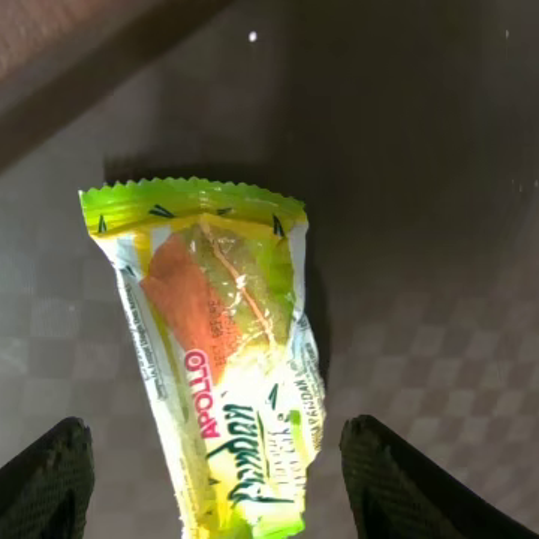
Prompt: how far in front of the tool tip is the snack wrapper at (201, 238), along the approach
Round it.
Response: 0.04m.

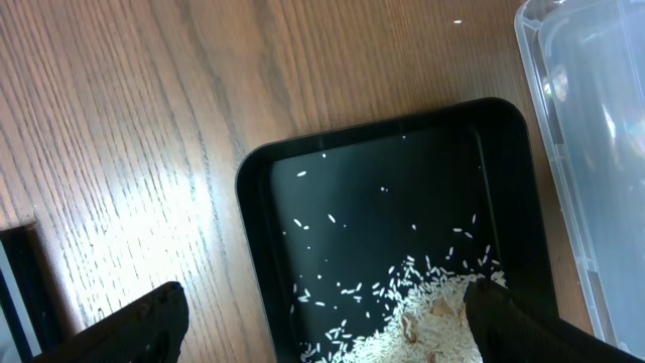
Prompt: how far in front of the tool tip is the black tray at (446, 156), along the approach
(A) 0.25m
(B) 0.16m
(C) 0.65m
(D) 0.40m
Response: B

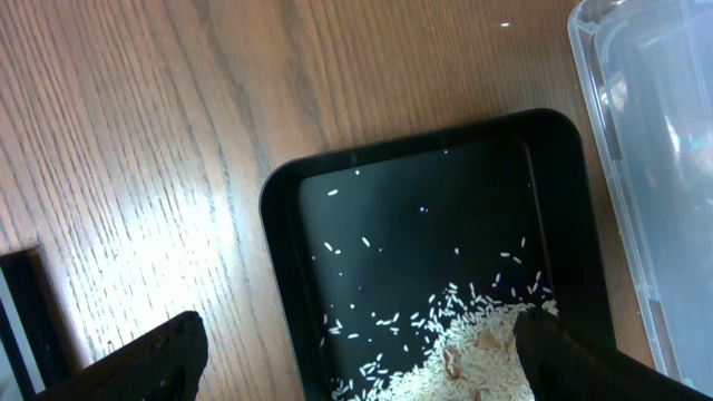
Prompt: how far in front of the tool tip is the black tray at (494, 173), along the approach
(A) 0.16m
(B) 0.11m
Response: A

